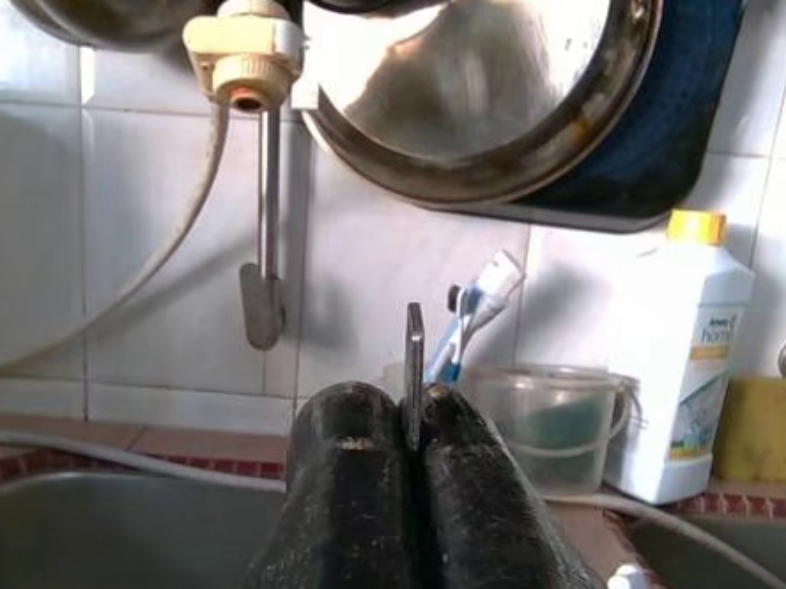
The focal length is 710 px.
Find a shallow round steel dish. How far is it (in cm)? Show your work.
Pixel: (466, 92)
Endpoints: (311, 77), (640, 71)
Span in pixels = √((640 − 311)² + (77 − 71)²) = 329 px
Physical span ≈ 23.2 cm
Depth = focal length × physical span / span in pixels = 710 × 23.2 / 329 = 50.1 cm
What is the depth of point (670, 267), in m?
0.53
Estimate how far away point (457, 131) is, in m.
0.50
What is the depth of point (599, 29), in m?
0.46
